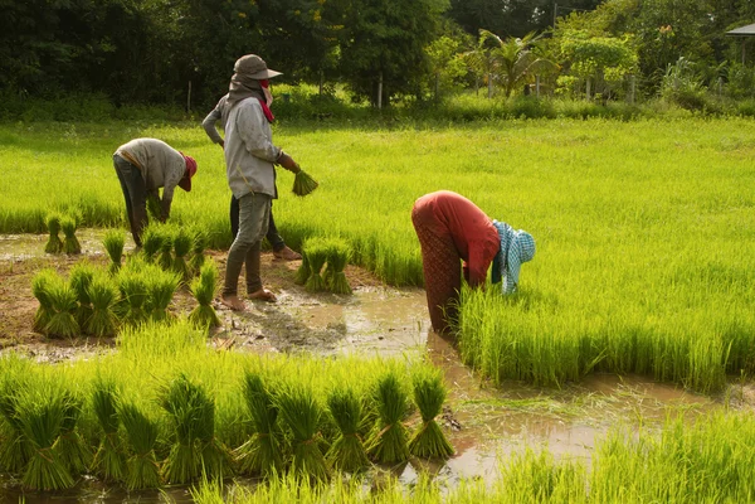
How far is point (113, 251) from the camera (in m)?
6.16
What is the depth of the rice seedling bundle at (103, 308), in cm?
512.1
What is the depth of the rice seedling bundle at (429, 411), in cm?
360.7
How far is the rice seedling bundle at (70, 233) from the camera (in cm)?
706.8
